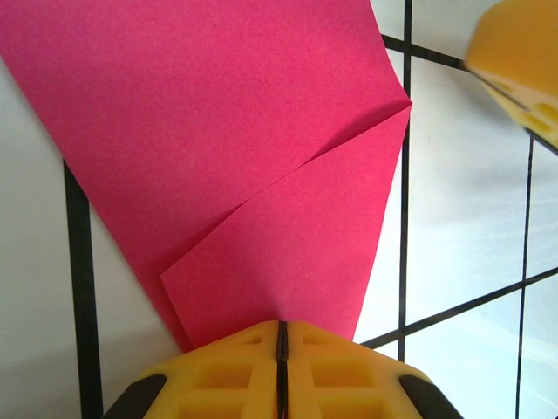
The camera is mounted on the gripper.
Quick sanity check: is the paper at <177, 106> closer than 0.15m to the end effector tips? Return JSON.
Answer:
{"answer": true}
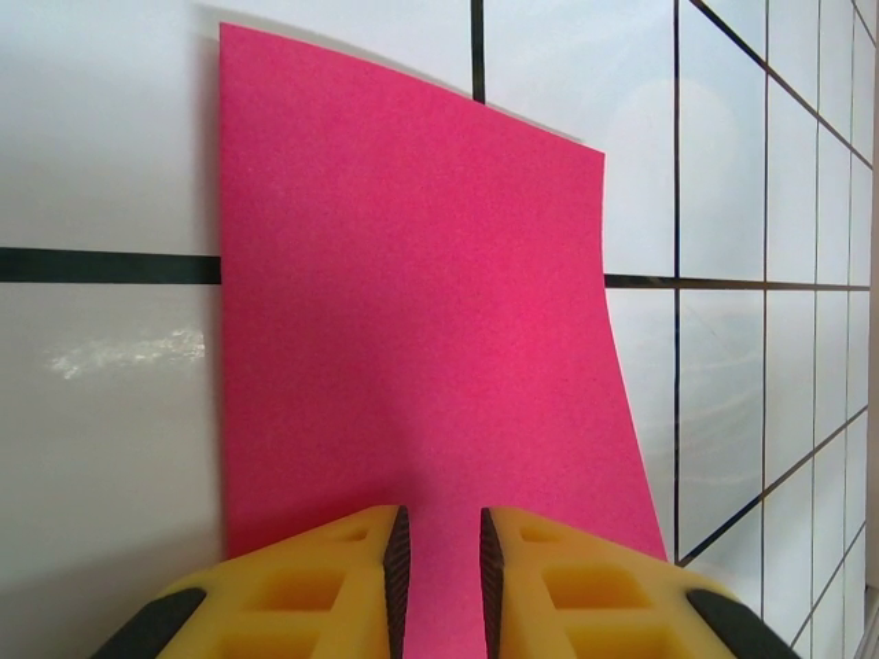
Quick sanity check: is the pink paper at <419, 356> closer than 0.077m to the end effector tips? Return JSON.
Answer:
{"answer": true}
